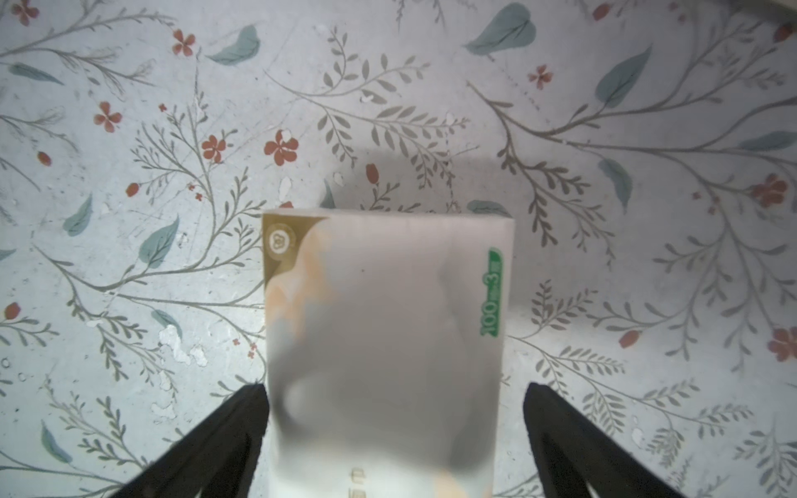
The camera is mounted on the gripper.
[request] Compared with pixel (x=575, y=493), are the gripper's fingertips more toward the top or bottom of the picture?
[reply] top
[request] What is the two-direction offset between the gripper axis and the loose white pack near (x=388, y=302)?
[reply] left 3 mm and up 32 mm
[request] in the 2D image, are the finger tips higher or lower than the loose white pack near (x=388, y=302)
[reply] lower
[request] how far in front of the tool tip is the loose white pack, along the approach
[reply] about 11 mm
